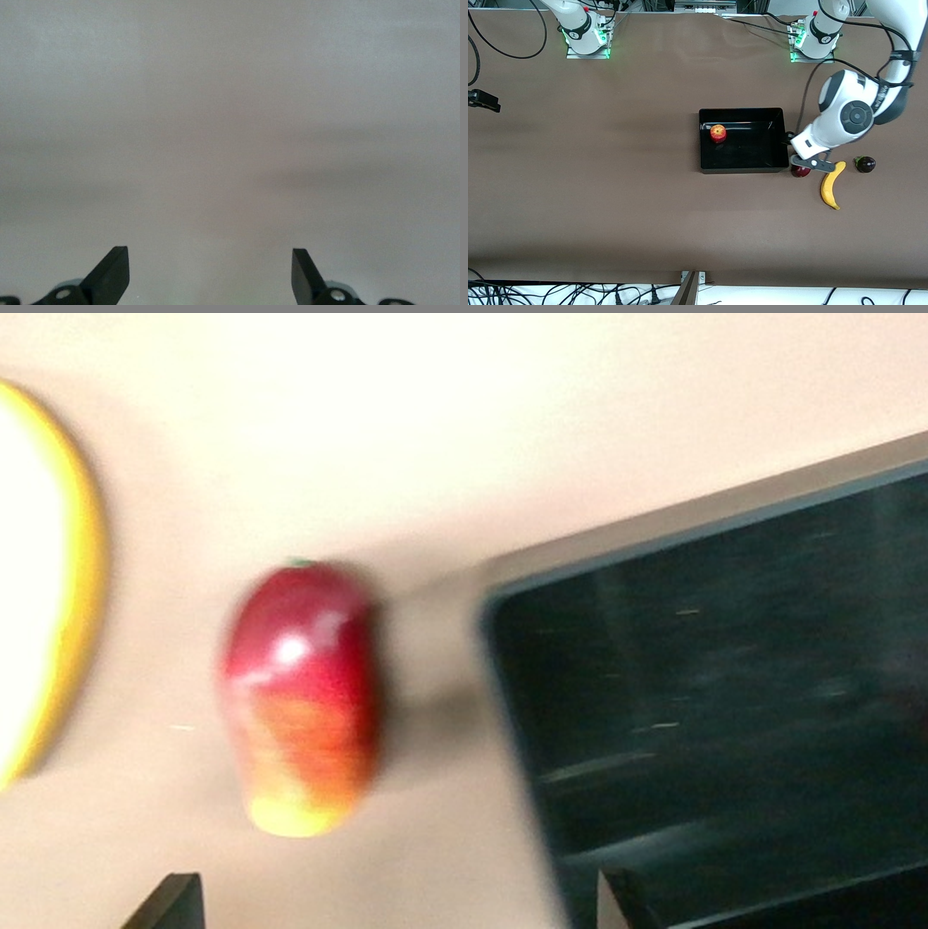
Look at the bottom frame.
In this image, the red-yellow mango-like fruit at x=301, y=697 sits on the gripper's left.
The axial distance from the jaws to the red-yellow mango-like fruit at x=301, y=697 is 9.7 cm.
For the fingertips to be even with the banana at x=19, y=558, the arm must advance 11.6 cm.
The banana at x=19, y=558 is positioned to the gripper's left.
